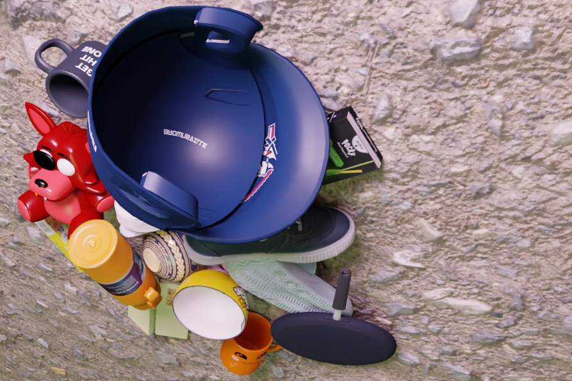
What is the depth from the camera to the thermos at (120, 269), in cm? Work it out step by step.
Edge pixels: (76, 228), (155, 307)
Physical size across the view ≈ 17.6 cm
Size in the image = √((155 - 76)² + (307 - 228)²) = 112 px
Focal length ≈ 590 px
Depth = focal length × physical size / size in the image = 590 × 17.6 / 112 = 92.7 cm
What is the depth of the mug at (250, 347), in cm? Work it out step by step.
Edge pixels: (226, 368), (270, 323)
Physical size across the view ≈ 11.3 cm
Size in the image = √((270 - 226)² + (368 - 323)²) = 63 px
Depth = focal length × physical size / size in the image = 590 × 11.3 / 63 = 105.8 cm
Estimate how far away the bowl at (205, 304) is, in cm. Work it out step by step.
Edge pixels: (172, 305), (247, 305)
Physical size across the view ≈ 11.6 cm
Size in the image = 247 - 172 = 75 px
Depth = focal length × physical size / size in the image = 590 × 11.6 / 75 = 91.3 cm
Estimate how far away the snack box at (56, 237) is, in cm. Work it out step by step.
Edge pixels: (36, 222), (69, 257)
Physical size across the view ≈ 8.9 cm
Size in the image = √((69 - 36)² + (257 - 222)²) = 48 px
Depth = focal length × physical size / size in the image = 590 × 8.9 / 48 = 109.4 cm
